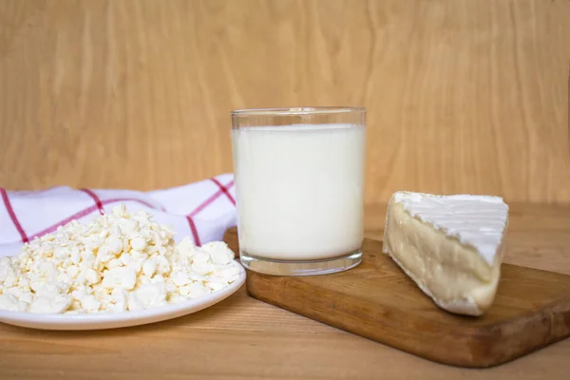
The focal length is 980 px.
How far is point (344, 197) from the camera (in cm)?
57.0
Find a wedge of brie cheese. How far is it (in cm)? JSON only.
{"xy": [448, 246], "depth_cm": 50.0}
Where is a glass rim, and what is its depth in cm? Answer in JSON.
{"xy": [296, 111], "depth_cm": 55.8}
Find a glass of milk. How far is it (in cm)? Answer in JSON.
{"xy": [298, 189], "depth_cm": 55.7}
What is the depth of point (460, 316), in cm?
48.4
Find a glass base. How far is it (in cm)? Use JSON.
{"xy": [300, 265], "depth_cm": 56.2}
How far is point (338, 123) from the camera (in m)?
0.56
